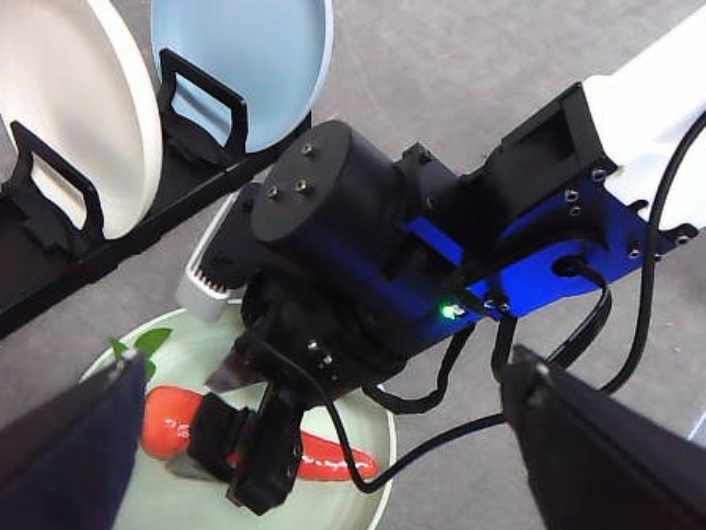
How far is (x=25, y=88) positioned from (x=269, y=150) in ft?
0.638

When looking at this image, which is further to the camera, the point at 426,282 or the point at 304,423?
the point at 304,423

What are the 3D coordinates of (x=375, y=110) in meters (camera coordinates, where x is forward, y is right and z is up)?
(0.667, 0.021, 0.145)

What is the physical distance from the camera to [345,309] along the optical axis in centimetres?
33.2

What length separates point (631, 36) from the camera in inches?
29.95

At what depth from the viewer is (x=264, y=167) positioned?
0.611 m

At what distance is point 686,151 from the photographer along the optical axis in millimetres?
266

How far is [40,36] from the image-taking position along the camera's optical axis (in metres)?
0.505

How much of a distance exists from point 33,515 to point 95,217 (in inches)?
17.15

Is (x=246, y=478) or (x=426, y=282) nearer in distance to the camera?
(x=426, y=282)

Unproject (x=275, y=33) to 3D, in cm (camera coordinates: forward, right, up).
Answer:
(56.8, -6.2, 18.7)

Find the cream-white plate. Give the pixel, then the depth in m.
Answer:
[65, 79], 0.510 m

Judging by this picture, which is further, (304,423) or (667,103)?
(304,423)

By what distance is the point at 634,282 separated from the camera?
1.788 feet

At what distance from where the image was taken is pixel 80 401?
0.352 ft

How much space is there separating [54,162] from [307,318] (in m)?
0.272

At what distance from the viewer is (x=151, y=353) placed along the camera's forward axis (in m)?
0.474

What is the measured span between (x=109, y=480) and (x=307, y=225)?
181 mm
